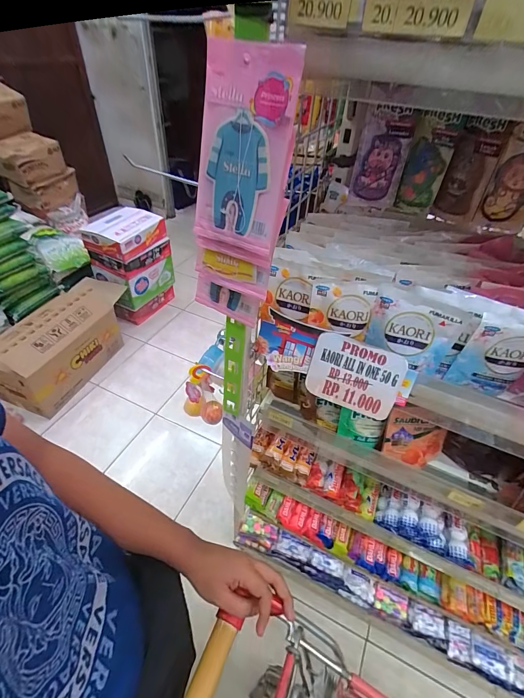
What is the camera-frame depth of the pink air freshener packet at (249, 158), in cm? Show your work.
Edge pixels: (257, 42), (241, 247)
Actual size across the line of sight ≈ 20.7 cm
Apparent size = √((257 − 241)² + (247 − 42)²) = 206 px
Focal length ≈ 330 px
Depth = focal length × actual size / apparent size = 330 × 20.7 / 206 = 33.2 cm
